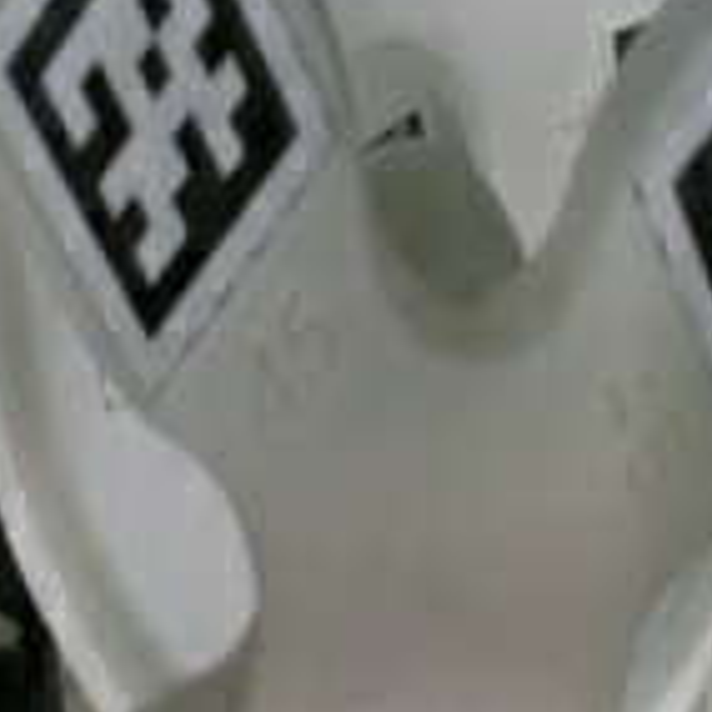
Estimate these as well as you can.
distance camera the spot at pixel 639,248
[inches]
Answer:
Approximately 3.0in.
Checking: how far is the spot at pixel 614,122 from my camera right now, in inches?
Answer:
Approximately 3.1in.
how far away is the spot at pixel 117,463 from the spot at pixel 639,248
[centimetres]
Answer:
Approximately 15.6cm.
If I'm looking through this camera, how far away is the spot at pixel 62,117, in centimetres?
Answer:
Approximately 7.5cm.
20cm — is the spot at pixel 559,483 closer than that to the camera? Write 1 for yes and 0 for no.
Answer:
1
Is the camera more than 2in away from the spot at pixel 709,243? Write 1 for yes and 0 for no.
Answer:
1
